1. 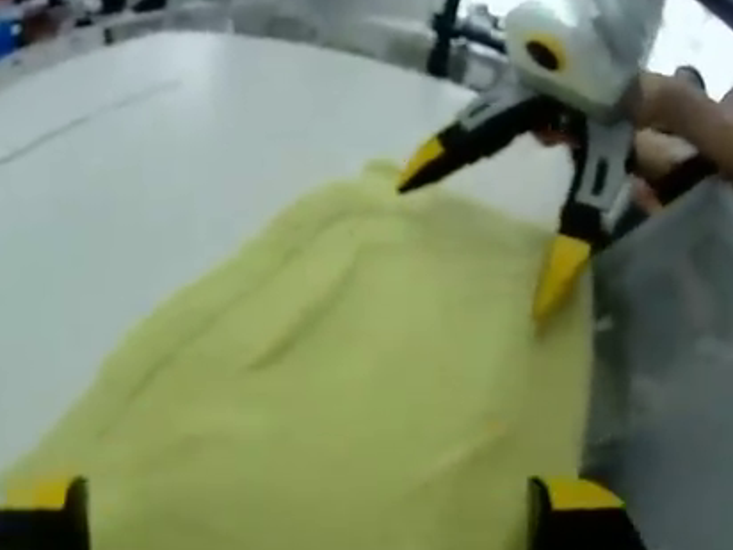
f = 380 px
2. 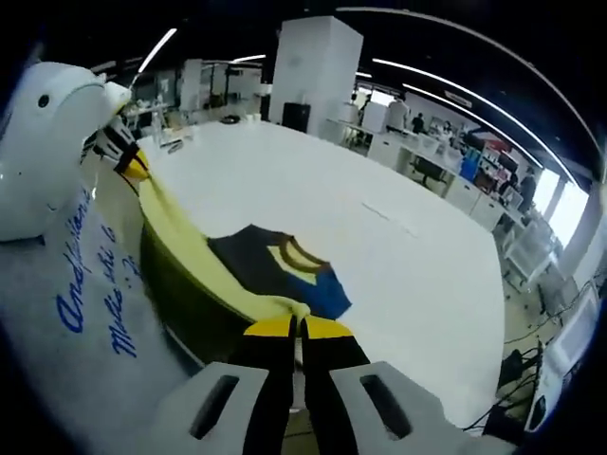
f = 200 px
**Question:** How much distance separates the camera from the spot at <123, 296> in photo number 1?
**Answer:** 17.8 cm

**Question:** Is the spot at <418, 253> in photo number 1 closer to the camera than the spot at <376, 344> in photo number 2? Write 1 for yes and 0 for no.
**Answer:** 1

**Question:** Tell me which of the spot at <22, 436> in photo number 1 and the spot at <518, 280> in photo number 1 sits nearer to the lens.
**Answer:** the spot at <22, 436> in photo number 1

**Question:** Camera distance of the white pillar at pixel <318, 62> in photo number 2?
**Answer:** 220.9 cm

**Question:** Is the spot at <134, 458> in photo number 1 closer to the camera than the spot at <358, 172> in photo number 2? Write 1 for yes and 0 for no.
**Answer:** 1

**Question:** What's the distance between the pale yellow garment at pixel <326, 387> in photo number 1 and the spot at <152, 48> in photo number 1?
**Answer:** 93.0 cm

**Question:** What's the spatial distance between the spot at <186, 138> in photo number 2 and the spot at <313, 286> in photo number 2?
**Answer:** 132.2 cm

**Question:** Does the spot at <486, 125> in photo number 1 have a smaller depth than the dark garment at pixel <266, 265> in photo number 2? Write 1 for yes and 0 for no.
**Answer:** 1

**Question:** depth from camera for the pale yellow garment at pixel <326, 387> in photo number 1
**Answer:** 16.4 cm

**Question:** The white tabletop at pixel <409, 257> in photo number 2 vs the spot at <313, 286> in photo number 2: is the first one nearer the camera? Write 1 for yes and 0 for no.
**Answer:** 0

